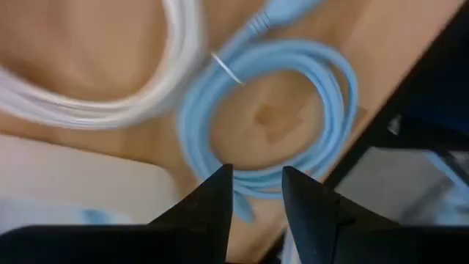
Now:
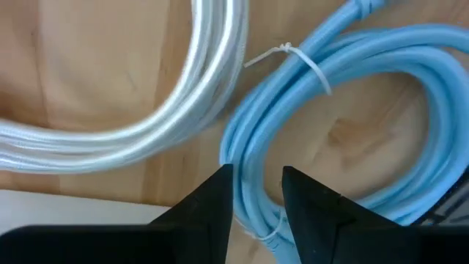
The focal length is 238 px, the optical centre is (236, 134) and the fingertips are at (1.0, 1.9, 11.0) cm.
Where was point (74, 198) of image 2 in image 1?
[73, 150]
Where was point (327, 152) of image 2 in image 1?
[255, 129]
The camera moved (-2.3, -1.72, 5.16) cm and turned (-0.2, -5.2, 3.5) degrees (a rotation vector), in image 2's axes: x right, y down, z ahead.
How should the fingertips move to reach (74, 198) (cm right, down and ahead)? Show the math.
Same point in image 1: (73, 150)
Lens distortion: small
Without the rotation = (73, 150) rotated by (0.2, 5.2, -3.5) degrees = (104, 157)
Parallax in y = 157 - 198 = -41 px
Pixels from centre = 157 - 134 = 23 px
Depth = (focal length * move down - pixels from centre * move ahead) / parallax = (238 * (-1.72) - 23 * 5.16) / (-41) = (-409.36 - 118.68) / (-41) = -528.04 / (-41) = 12.9 cm
Right of the camera = (x - centre x) * depth / focal length = (74 - 236) * 12.9 / 238 = -8.8 cm
Down from the camera = (y - centre y) * depth / focal length = (198 - 134) * 12.9 / 238 = 3.5 cm
From the fingertips = (right, down, depth) - fingertips = (-8.8, 3.5, 12.9) - (1.0, 1.9, 11.0) = (-9.8, 1.6, 1.9) cm
Between the fingers? no
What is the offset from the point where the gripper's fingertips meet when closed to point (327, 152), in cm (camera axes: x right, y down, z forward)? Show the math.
Same point in image 1: (255, 129)
Lens distortion: small
Without the rotation = (255, 129) rotated by (0.2, 5.2, -3.5) degrees = (277, 126)
Parallax in x = 277 - 327 = -50 px
Pixels from centre = 277 - 236 = 41 px
Depth = (focal length * move right - pixels from centre * move ahead) / parallax = (238 * (-2.3) - 41 * 5.16) / (-50) = (-547.4 - 211.56) / (-50) = -758.96 / (-50) = 15.2 cm
Right of the camera = (x - centre x) * depth / focal length = (327 - 236) * 15.2 / 238 = 5.8 cm
Down from the camera = (y - centre y) * depth / focal length = (152 - 134) * 15.2 / 238 = 1.1 cm
From the fingertips = (right, down, depth) - fingertips = (5.8, 1.1, 15.2) - (1.0, 1.9, 11.0) = (4.8, -0.8, 4.2) cm
Between the fingers? no
